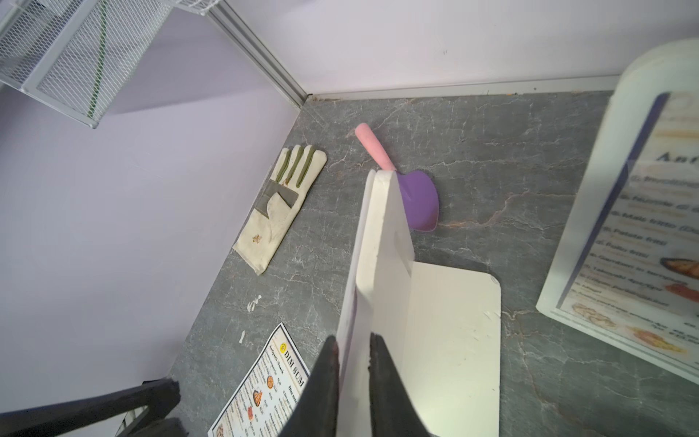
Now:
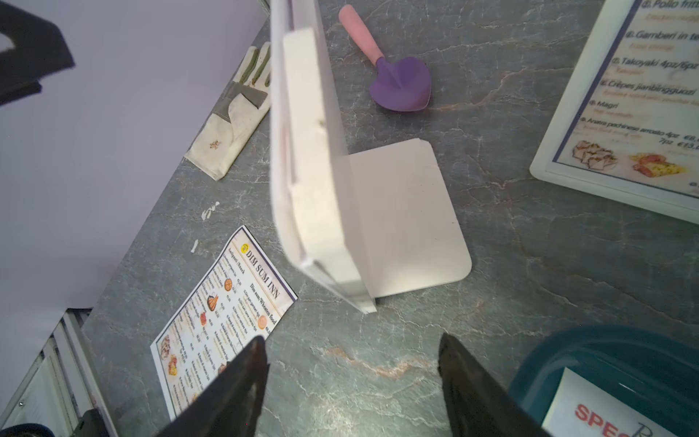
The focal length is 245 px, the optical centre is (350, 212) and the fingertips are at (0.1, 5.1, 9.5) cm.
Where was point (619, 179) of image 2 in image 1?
[625, 338]
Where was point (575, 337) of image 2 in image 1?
out of view
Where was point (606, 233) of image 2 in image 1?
[621, 386]
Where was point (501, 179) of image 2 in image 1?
[510, 309]
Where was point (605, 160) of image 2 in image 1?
[605, 321]
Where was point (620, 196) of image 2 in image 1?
[632, 350]
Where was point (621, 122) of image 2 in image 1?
[609, 303]
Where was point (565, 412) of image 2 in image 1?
out of view
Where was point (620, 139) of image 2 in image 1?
[613, 312]
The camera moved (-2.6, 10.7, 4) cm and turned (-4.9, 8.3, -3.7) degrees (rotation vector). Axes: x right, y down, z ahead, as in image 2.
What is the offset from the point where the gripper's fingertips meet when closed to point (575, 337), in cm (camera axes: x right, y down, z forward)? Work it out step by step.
In image 1: out of view, so can't triangulate
Estimated depth: about 17.1 cm
Right of the camera: about 15.7 cm
Down from the camera: about 8.2 cm
Offset = (right, down, depth) - fingertips = (15.7, 8.2, 17.1) - (0.1, 5.1, 9.5) = (15.6, 3.1, 7.6) cm
Between the fingers? no
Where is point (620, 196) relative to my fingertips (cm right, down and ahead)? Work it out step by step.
In image 1: (632, 350)
Lens distortion: small, but non-square pixels can throw off triangulation
Estimated depth: about 18.9 cm
Right of the camera: about 20.9 cm
Down from the camera: about -1.1 cm
Offset = (right, down, depth) - fingertips = (20.9, -1.1, 18.9) - (0.1, 5.1, 9.5) = (20.8, -6.2, 9.4) cm
Between the fingers? no
